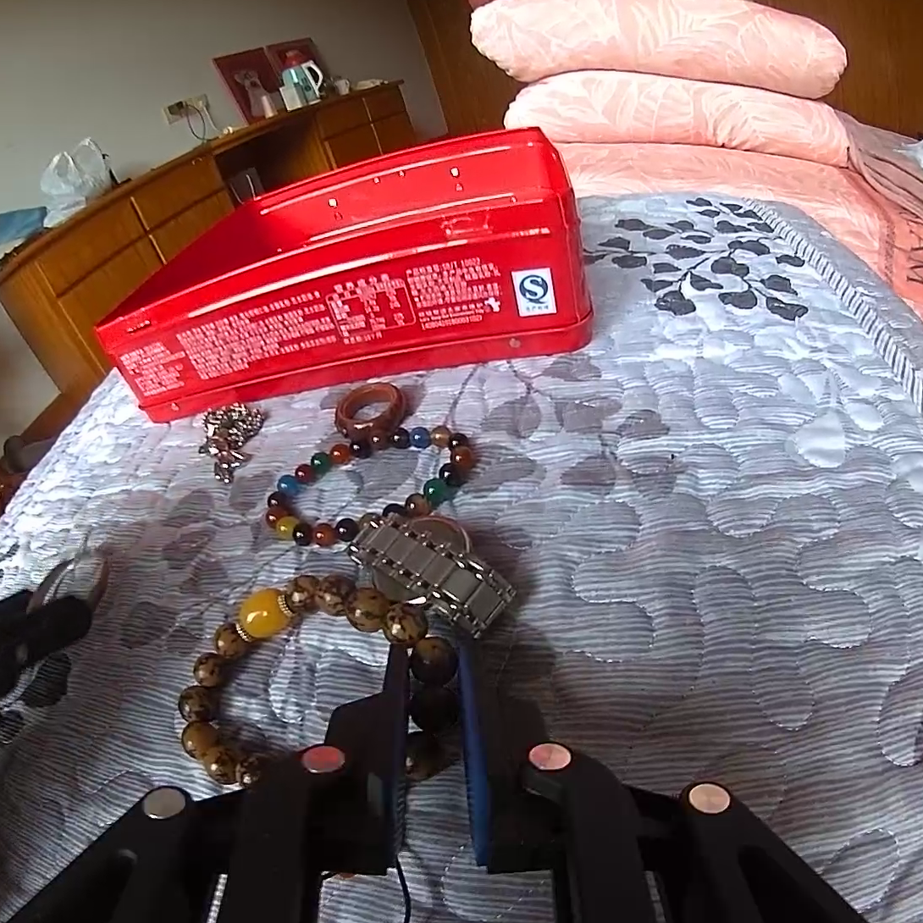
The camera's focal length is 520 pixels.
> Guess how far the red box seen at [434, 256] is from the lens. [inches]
7.1 in
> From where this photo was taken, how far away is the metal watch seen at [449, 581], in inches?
5.1 in
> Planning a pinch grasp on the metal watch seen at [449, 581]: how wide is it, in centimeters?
1.9 cm
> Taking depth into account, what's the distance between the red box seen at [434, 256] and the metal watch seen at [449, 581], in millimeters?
127 mm
